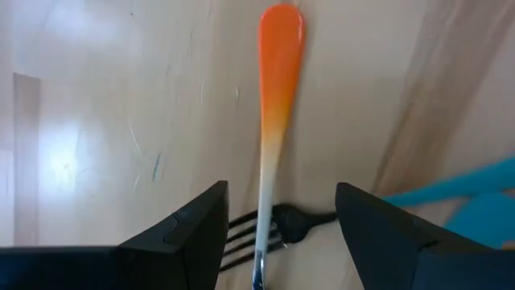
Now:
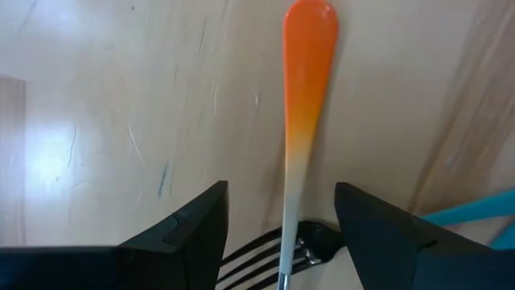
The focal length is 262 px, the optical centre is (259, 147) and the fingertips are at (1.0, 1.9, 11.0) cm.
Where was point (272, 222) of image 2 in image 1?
[251, 204]
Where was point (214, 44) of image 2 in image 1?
[201, 44]
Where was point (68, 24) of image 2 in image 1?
[78, 29]
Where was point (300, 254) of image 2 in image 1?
[275, 234]
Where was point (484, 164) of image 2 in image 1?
[437, 151]
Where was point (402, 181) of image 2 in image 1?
[365, 168]
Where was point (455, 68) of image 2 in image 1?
[407, 67]
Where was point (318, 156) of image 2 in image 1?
[291, 146]
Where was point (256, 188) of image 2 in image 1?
[238, 175]
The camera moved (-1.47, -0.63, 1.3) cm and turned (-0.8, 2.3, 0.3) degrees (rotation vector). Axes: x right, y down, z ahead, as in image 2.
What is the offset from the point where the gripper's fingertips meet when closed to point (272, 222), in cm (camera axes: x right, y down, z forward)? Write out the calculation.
Same point in image 1: (251, 204)
Lens distortion: small
Without the rotation = (251, 204) rotated by (0.8, -2.3, -0.3) degrees = (241, 200)
Disparity in x = 241 − 272 = -31 px
Pixels from centre = 241 − 259 = -18 px
Depth = (focal length × move right − pixels from centre × move ahead) ÷ disparity = (262 × (-1.47) − (-18) × 1.3) ÷ (-31) = (-385.14 − (-23.4)) ÷ (-31) = -361.74 ÷ (-31) = 11.7 cm
Right of the camera = (x − centre x) × depth ÷ focal length = (272 − 259) × 11.7 ÷ 262 = 0.6 cm
Down from the camera = (y − centre y) × depth ÷ focal length = (222 − 147) × 11.7 ÷ 262 = 3.3 cm
From the fingertips = (right, down, depth) − fingertips = (0.6, 3.3, 11.7) − (1.0, 1.9, 11.0) = (-0.4, 1.4, 0.7) cm
Between the fingers? maybe
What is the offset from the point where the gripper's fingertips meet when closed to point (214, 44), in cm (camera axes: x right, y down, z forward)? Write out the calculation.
Same point in image 1: (201, 44)
Lens distortion: small
Without the rotation = (201, 44) rotated by (0.8, -2.3, -0.3) degrees = (189, 39)
Disparity in x = 189 − 214 = -25 px
Pixels from centre = 189 − 259 = -70 px
Depth = (focal length × move right − pixels from centre × move ahead) ÷ disparity = (262 × (-1.47) − (-70) × 1.3) ÷ (-25) = (-385.14 − (-91)) ÷ (-25) = -294.14 ÷ (-25) = 11.8 cm
Right of the camera = (x − centre x) × depth ÷ focal length = (214 − 259) × 11.8 ÷ 262 = -2.0 cm
Down from the camera = (y − centre y) × depth ÷ focal length = (44 − 147) × 11.8 ÷ 262 = -4.6 cm
From the fingertips = (right, down, depth) − fingertips = (-2.0, -4.6, 11.8) − (1.0, 1.9, 11.0) = (-3.0, -6.5, 0.8) cm
Between the fingers? no
